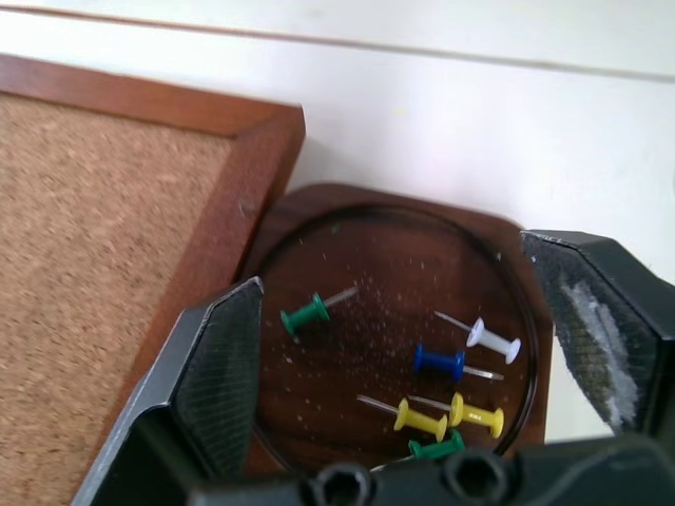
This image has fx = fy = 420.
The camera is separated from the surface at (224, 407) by 2.9 in.
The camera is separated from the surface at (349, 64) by 7.0 in.
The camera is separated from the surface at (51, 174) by 5.7 in.
